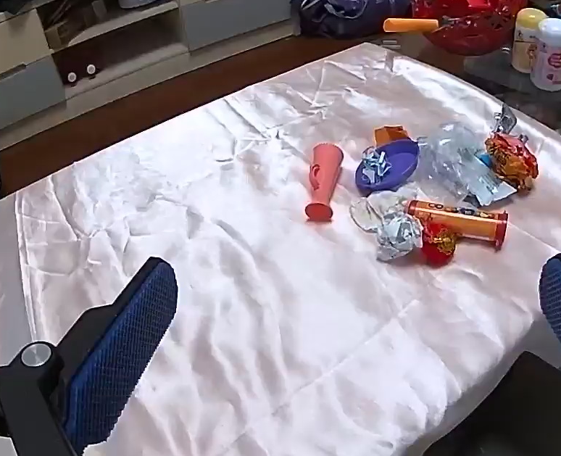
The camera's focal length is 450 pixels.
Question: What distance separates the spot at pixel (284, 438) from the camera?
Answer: Approx. 31.6 centimetres

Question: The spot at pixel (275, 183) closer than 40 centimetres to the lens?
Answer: Nope

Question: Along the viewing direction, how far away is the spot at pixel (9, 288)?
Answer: Approx. 44.9 centimetres

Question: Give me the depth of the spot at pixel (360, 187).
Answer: Approx. 47.9 centimetres

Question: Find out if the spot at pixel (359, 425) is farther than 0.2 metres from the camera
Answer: Yep

